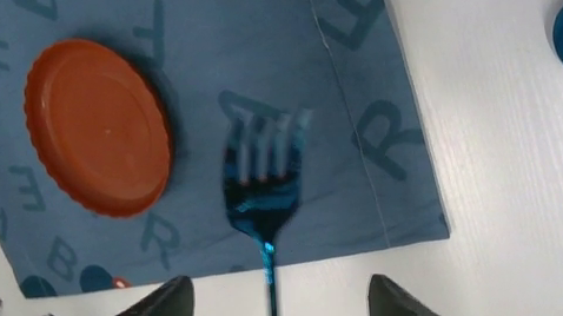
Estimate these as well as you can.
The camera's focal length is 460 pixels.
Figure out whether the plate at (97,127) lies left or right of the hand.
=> left
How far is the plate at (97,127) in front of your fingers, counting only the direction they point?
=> 28.5 centimeters
